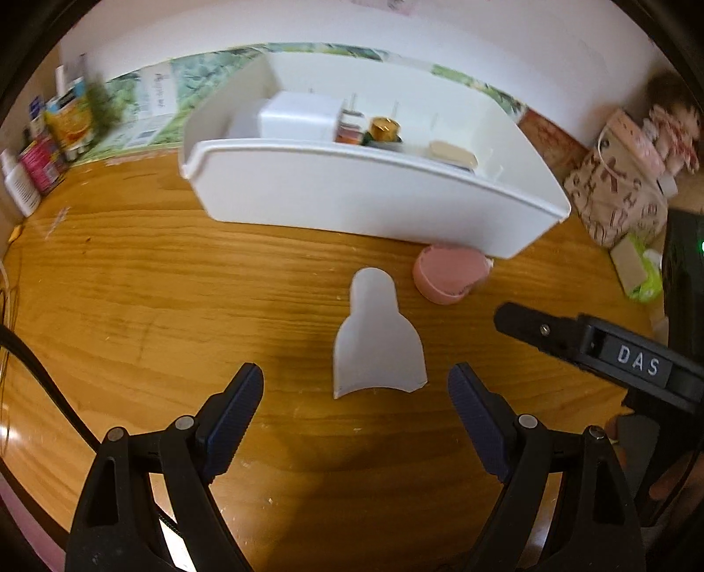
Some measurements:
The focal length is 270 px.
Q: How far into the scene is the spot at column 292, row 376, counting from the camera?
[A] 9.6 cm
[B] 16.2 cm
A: [B]
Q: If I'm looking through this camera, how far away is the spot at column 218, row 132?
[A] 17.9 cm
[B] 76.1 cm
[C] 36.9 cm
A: [A]
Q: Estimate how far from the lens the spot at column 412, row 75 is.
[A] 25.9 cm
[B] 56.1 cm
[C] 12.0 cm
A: [A]
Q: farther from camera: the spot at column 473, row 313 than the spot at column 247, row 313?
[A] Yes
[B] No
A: [A]
